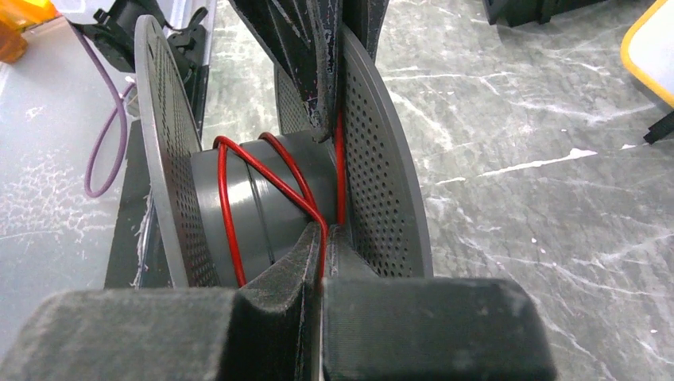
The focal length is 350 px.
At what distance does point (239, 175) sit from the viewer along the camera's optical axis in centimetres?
15.0

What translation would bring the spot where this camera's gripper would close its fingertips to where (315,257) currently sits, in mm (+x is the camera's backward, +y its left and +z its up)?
(48, 2, -1)

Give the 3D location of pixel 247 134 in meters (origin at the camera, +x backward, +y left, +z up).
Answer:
(-0.443, 0.123, 0.070)

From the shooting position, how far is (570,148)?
0.31 metres

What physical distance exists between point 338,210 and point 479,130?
0.25 meters

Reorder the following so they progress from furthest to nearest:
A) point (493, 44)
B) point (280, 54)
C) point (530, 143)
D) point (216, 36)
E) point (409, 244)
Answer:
1. point (216, 36)
2. point (493, 44)
3. point (530, 143)
4. point (280, 54)
5. point (409, 244)

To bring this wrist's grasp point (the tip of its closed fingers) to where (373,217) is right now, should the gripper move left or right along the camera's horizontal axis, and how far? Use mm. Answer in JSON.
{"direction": "right", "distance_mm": 18}

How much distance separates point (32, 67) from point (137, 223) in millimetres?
520

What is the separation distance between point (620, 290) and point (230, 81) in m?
0.50

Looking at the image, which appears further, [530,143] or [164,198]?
[530,143]

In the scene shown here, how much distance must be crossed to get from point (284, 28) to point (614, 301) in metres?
0.30

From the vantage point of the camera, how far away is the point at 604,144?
30.6 cm

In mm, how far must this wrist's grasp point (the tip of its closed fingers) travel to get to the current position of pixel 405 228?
41

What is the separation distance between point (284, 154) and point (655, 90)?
0.33m

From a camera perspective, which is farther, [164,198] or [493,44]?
[493,44]

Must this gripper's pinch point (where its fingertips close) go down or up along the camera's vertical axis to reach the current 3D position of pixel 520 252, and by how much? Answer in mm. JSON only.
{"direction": "down", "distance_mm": 36}

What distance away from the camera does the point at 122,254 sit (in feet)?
1.41

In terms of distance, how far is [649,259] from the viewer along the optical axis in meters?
0.27

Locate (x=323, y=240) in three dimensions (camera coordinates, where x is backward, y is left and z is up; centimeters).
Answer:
(-12.8, 0.7, -1.9)

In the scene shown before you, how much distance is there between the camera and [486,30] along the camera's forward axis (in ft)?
1.27

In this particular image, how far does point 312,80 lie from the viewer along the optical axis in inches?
5.32

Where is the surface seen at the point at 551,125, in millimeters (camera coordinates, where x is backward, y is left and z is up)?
(-327, -198, 60)

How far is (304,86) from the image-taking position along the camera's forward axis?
0.455 ft

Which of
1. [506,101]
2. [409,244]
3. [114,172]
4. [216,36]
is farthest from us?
[216,36]

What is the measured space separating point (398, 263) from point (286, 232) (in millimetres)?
50

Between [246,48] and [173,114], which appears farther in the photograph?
[246,48]

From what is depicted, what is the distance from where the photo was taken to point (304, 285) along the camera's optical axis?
0.262 ft
